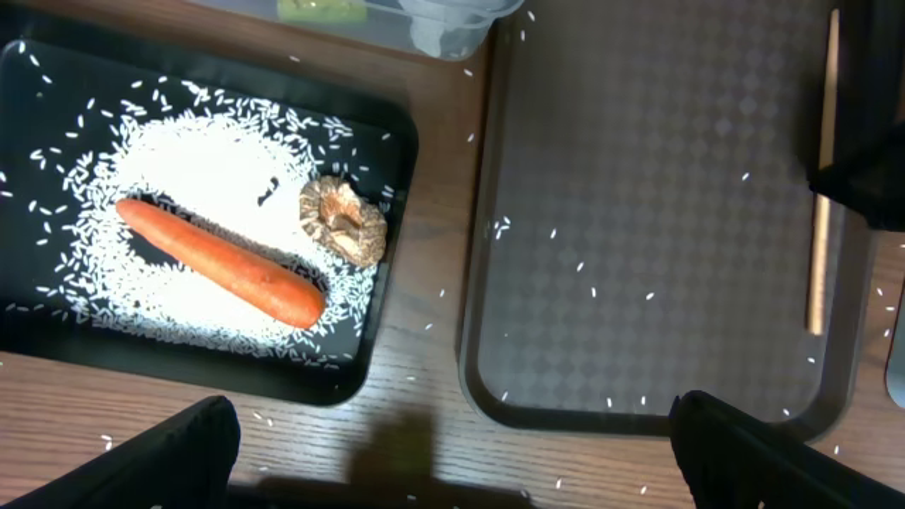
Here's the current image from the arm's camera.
To fit around the tan scrap, the fingers should spread 0.038m.
The tan scrap lies at roughly 0.286m from the camera.
The black tray at pixel (41,311) lies at a distance from the orange carrot at pixel (219,262) of about 0.122m.
Measured from the camera, the black tray is 0.285m away.
Measured along its longest side, the tan scrap is about 0.065m.
